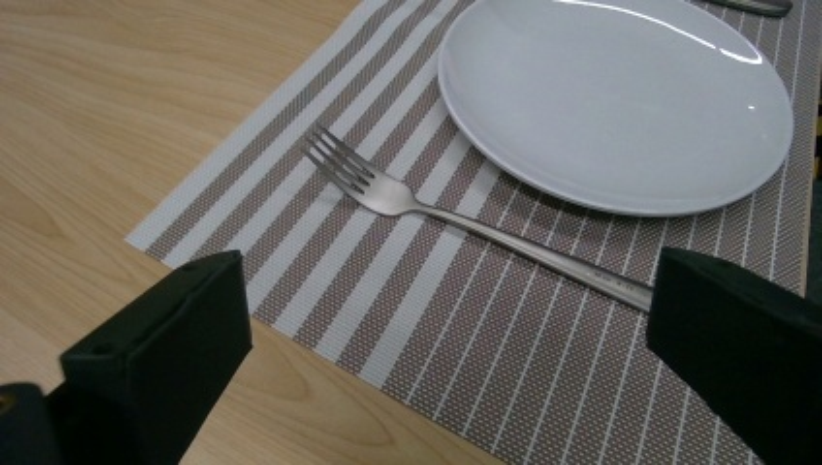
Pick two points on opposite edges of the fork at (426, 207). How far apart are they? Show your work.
True span ≈ 18.4 cm
Edges: (303, 148), (619, 301)
Span in pixels = √((619 − 303)² + (301 − 148)²) = 351 px
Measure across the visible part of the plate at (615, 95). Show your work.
True span ≈ 19.4 cm
Edges: (448, 108), (790, 108)
Span in pixels = 790 − 448 = 342 px
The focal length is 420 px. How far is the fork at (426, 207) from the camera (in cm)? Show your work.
Depth = focal length × true span / span in pixels = 420 × 18.4 / 351 = 22.0 cm
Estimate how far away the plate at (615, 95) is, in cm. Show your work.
Depth = focal length × true span / span in pixels = 420 × 19.4 / 342 = 23.8 cm
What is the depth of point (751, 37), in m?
0.297
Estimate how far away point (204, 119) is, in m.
0.255
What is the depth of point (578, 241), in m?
0.213
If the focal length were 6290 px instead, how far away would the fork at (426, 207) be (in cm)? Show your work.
Depth = focal length × true span / span in pixels = 6290 × 18.4 / 351 = 329.7 cm
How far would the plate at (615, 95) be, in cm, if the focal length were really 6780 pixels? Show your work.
Depth = focal length × true span / span in pixels = 6780 × 19.4 / 342 = 384.6 cm
